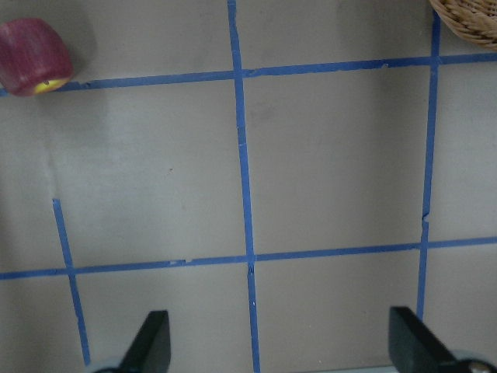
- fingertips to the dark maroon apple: 22.9 centimetres to the left; 16.0 centimetres up; 22.0 centimetres forward
